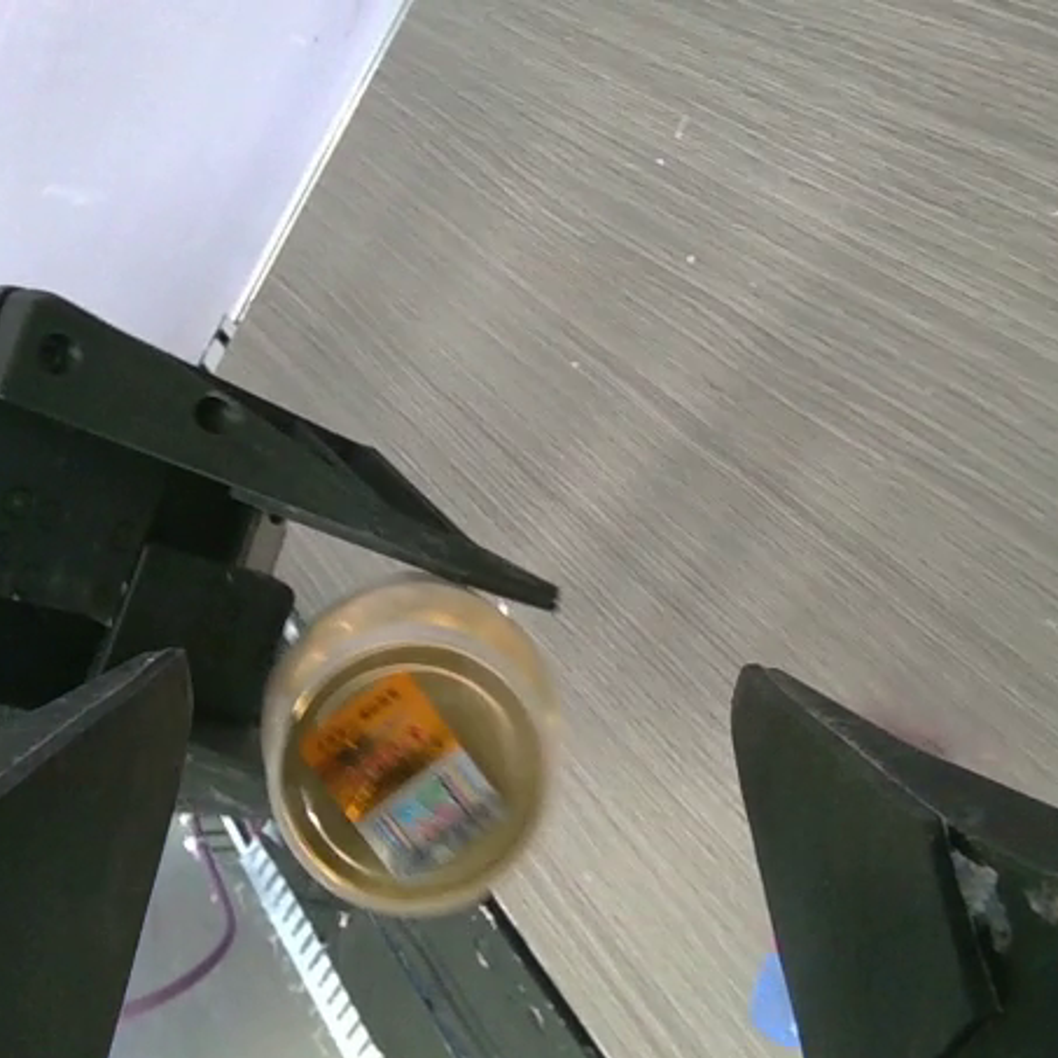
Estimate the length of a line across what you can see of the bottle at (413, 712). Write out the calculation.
Physical size ≈ 5.4 cm
Edges: (367, 909), (444, 582)
Size in pixels = sqrt((444 - 367)^2 + (909 - 582)^2) = 336 px
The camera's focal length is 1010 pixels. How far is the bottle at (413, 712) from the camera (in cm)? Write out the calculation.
Depth = focal length * physical size / size in pixels = 1010 * 5.4 / 336 = 16.2 cm
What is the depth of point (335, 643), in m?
0.16
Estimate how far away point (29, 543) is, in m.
0.21
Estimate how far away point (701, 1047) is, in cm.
40.1
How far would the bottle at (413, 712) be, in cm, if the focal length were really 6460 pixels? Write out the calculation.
Depth = focal length * physical size / size in pixels = 6460 * 5.4 / 336 = 103.8 cm
